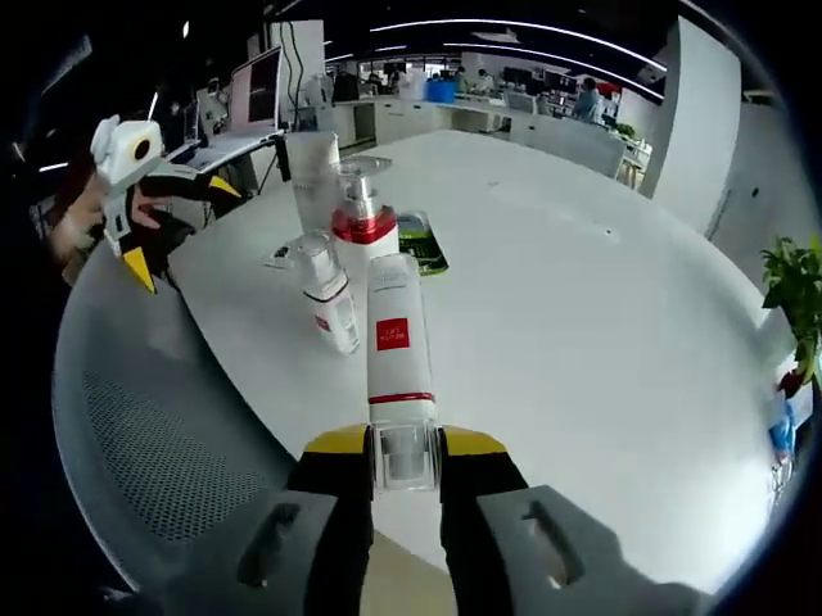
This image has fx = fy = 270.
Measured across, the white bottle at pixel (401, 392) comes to 2.7 centimetres.
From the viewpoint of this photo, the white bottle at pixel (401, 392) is 10.7 centimetres away.
